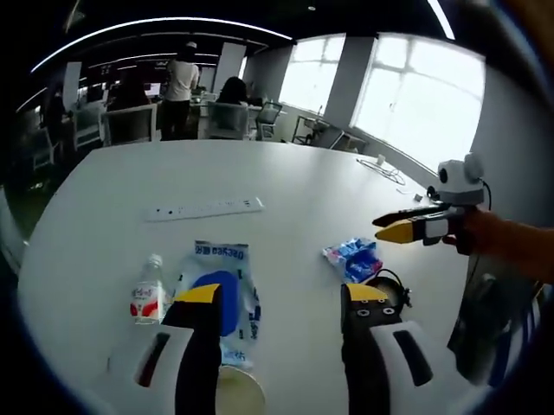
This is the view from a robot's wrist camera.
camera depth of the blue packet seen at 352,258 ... 14.2in
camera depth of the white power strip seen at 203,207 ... 16.4in
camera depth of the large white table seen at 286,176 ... 26.4in
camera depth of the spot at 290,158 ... 34.0in
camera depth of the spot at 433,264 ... 16.9in
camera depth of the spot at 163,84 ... 81.3in
